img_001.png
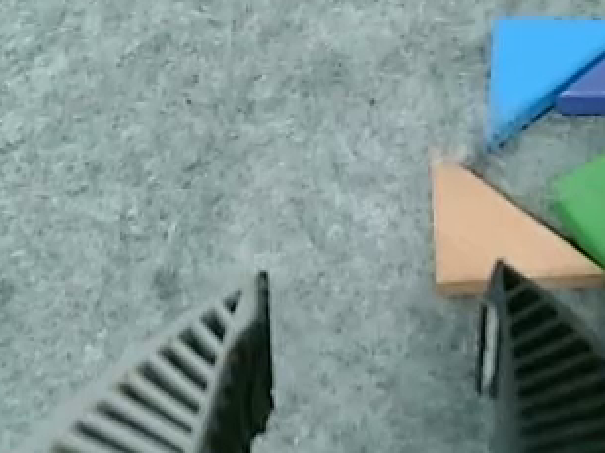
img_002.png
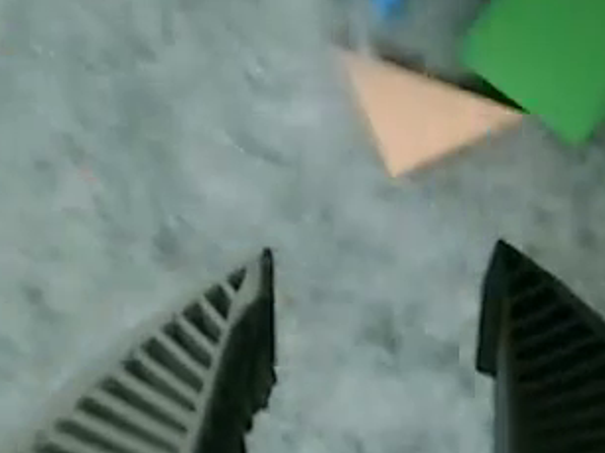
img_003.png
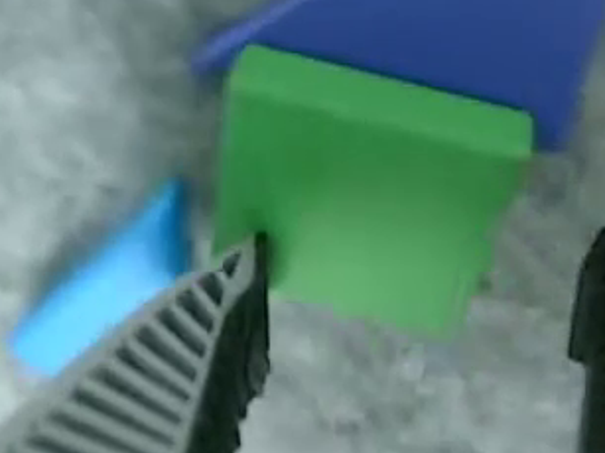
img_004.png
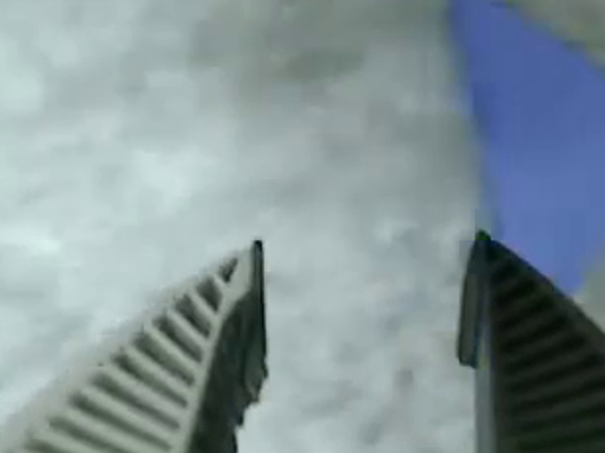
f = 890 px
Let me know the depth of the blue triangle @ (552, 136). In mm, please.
Estimated at 154 mm.
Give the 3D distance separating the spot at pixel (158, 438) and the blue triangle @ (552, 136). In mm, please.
I'd say 91 mm.
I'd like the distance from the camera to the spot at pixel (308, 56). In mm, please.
It's 154 mm away.
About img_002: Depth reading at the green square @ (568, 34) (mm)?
Somewhere near 184 mm.
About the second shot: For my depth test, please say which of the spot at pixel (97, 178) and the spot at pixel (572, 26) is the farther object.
The spot at pixel (97, 178) is farther.
